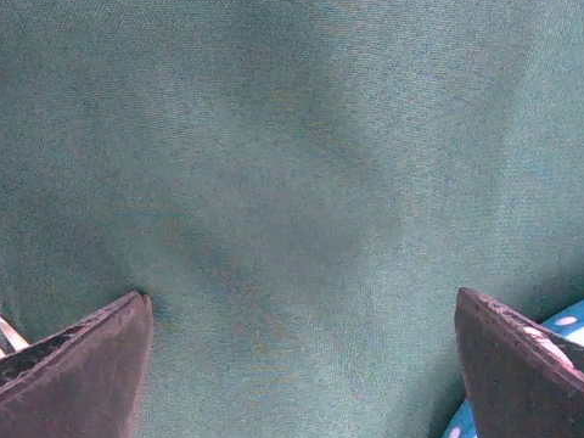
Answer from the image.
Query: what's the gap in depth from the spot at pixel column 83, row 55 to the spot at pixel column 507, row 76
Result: around 1.4 inches
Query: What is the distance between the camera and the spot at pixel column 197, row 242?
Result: around 5.8 inches
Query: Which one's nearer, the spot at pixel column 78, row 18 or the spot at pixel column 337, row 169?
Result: the spot at pixel column 78, row 18
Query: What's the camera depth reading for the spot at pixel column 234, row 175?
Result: around 5.7 inches
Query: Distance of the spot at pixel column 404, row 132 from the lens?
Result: around 6.1 inches
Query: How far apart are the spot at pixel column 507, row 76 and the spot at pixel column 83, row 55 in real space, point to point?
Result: around 4.7 inches
